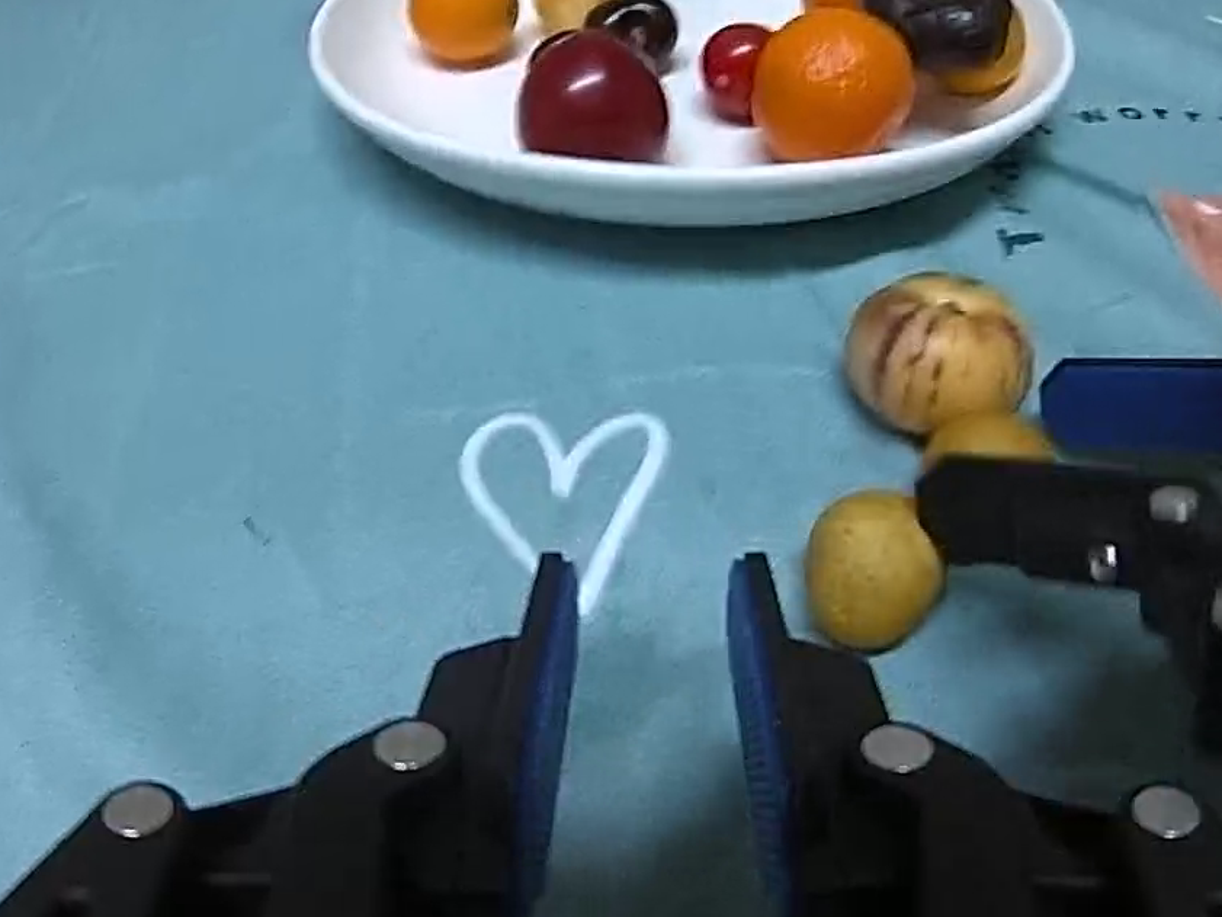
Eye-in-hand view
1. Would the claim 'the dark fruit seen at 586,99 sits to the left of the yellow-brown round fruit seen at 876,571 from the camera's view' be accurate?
yes
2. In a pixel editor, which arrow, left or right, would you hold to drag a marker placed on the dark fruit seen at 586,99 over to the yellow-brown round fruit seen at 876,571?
right
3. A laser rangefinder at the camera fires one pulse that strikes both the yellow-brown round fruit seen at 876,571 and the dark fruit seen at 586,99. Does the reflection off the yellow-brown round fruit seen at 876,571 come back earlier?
yes
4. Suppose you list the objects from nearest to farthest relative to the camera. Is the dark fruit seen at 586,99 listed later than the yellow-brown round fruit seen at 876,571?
yes
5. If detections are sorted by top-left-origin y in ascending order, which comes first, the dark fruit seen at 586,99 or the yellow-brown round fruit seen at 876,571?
the dark fruit
